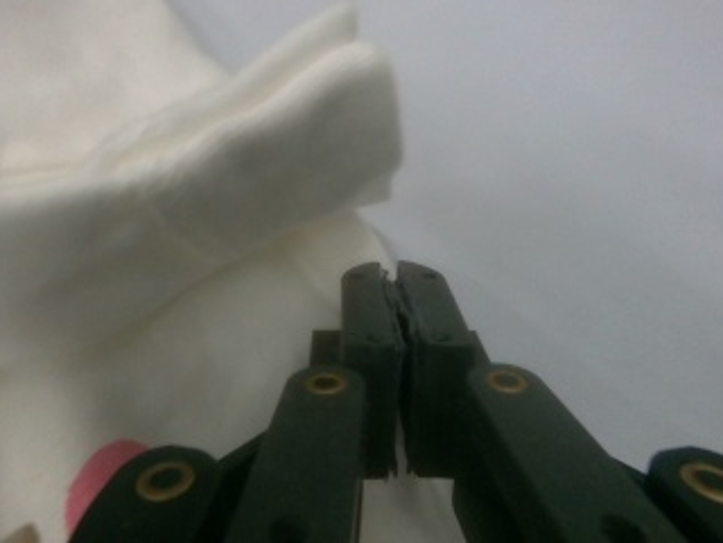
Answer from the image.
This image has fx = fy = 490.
So how far away from us is point (172, 435) in this picture? Answer in centimetres. Number only.
=> 10.7
Depth to point (577, 222), please. Answer in centimetres. Number only.
=> 12.1
distance camera point (613, 66)
Answer in centimetres. Number only.
=> 14.1
How far is point (572, 304) from me, looking through this camera? Answer in centimetres. Number only.
=> 11.3
Is point (166, 374) or is point (425, 335) the farther one from the camera?
=> point (166, 374)
Could you estimate how far point (310, 164) is from the camera? Answer in centimetres. Number only.
=> 11.9
